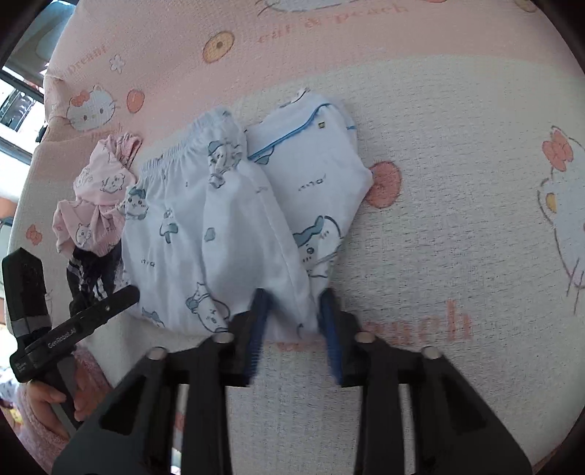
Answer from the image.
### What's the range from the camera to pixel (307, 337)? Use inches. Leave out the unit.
4

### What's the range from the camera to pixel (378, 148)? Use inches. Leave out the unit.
5

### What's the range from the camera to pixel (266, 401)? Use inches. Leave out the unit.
4

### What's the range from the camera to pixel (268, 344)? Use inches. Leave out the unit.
5

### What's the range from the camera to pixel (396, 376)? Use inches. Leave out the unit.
2

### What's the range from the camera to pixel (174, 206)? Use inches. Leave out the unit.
6

